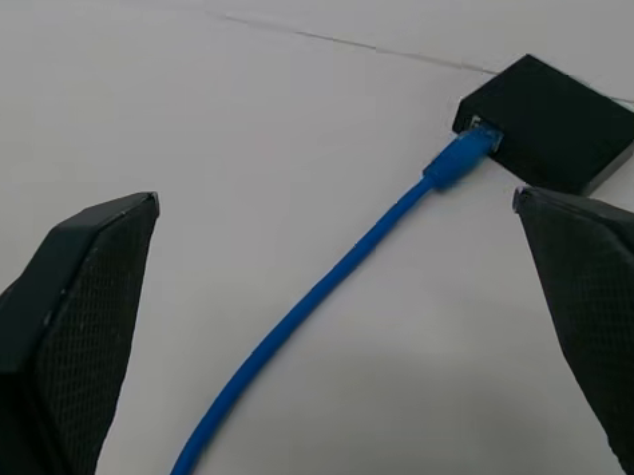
For the small black box at pixel <567, 134>, the width is 0.055 m.
Judging by eye, the small black box at pixel <567, 134> is 0.190 m from the camera.
